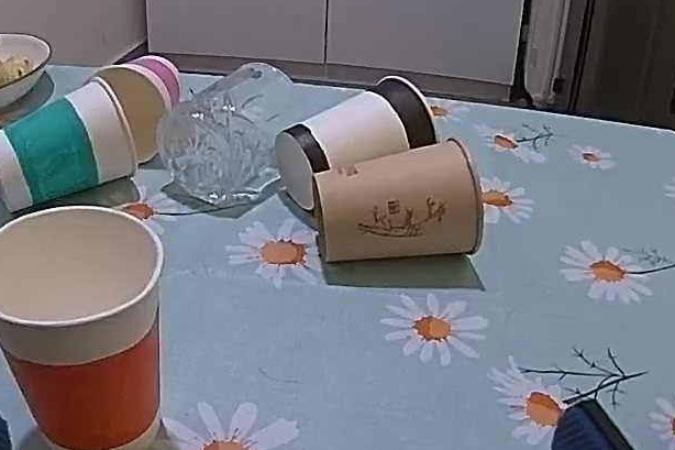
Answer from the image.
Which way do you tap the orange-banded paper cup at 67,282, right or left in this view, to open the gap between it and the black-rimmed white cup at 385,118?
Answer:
left
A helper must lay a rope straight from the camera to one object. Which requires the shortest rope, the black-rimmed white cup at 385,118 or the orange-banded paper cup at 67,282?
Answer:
the orange-banded paper cup
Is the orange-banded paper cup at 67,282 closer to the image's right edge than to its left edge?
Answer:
no
